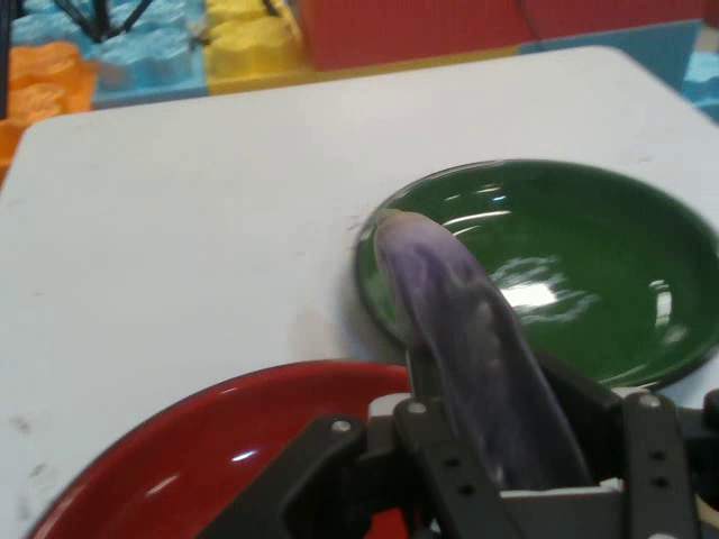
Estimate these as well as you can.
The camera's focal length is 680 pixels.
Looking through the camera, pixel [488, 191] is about 49 cm away.
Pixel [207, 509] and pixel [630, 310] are 27 cm apart.
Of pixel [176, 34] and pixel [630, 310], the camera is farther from pixel [176, 34].
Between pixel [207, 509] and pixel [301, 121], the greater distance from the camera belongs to pixel [301, 121].
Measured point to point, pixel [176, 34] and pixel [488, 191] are 70 cm apart.
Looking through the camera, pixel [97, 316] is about 43 cm away.
